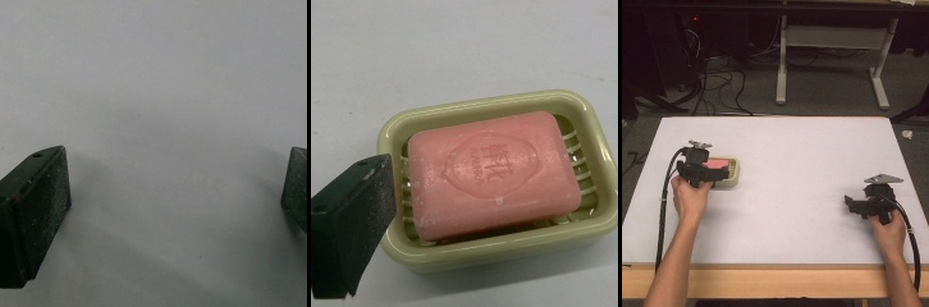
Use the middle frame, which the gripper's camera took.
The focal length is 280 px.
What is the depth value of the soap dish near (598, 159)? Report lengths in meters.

0.145 meters

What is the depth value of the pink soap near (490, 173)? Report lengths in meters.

0.126 meters

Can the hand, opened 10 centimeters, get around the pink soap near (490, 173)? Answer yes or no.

Yes

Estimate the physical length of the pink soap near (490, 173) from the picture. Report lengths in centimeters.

7.5 centimeters

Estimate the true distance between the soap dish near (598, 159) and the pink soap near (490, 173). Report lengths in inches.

2.4 inches

